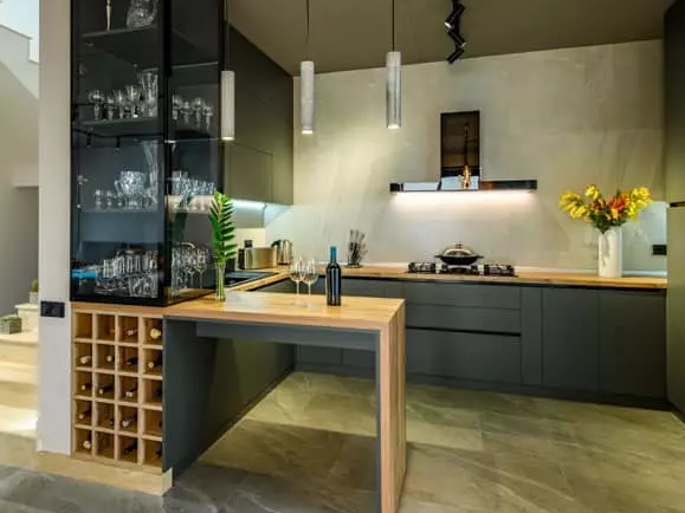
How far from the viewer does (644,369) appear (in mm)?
3655

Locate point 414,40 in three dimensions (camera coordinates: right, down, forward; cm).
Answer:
(60, -184, 390)

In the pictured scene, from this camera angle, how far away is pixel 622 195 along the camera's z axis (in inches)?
152

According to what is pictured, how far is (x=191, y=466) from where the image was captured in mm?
2653

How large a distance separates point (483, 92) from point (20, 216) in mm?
4744

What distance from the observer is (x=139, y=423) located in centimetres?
244

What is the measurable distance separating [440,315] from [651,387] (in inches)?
62.2

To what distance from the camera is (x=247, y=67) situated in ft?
12.4

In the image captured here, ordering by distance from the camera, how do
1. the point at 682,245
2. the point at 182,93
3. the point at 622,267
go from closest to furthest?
the point at 182,93 < the point at 682,245 < the point at 622,267

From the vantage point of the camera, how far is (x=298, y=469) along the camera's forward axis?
2.67m

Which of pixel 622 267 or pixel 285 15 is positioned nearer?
pixel 285 15

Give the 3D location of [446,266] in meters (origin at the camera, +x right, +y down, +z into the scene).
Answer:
(0.95, 0.08, 4.36)

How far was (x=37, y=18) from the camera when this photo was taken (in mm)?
3729

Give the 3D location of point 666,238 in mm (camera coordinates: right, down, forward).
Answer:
(2536, -155, 3821)

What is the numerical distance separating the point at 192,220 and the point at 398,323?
1381 millimetres

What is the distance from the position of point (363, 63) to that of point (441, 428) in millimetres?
3316

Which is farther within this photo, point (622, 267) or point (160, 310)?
point (622, 267)

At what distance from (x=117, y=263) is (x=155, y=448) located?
1.05 meters

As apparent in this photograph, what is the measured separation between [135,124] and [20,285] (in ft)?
10.1

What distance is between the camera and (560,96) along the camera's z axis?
14.0 ft

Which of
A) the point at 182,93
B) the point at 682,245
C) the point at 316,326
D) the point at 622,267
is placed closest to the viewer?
the point at 316,326

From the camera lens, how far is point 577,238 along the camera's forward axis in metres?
4.30

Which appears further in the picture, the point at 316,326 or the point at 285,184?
the point at 285,184
